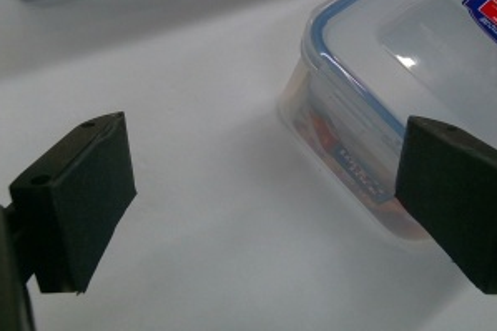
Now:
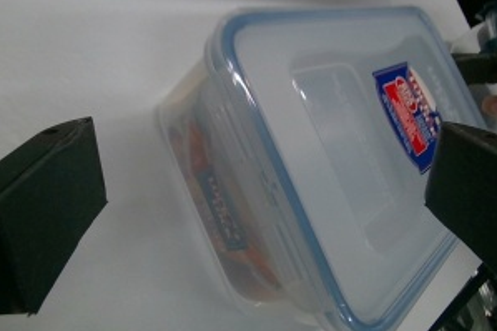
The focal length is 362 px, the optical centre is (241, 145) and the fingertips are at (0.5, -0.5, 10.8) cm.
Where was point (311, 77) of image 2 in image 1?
[401, 36]
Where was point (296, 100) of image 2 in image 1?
[394, 64]
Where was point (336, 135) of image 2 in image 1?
[442, 78]
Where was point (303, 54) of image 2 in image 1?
[386, 19]
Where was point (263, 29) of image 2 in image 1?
[344, 13]
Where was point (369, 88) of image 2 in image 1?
[464, 19]
